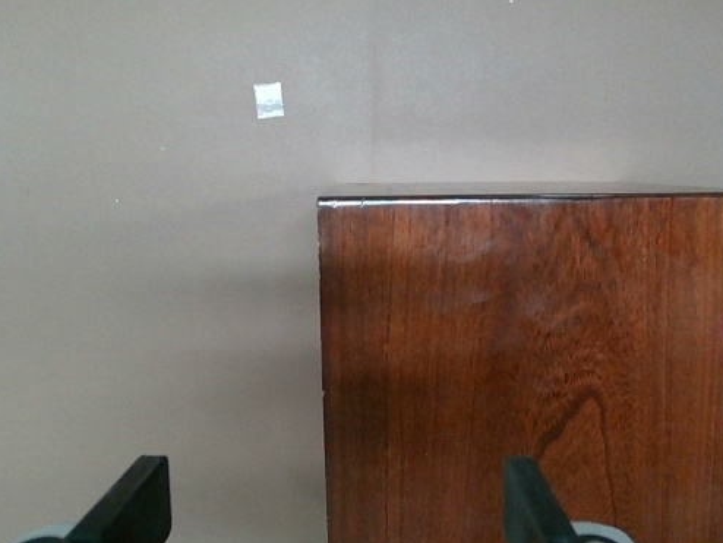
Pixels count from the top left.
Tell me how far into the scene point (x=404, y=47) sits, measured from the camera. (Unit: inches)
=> 19.5 in.
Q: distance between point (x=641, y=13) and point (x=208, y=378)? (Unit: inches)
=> 20.5 in.
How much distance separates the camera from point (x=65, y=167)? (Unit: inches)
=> 20.3 in.
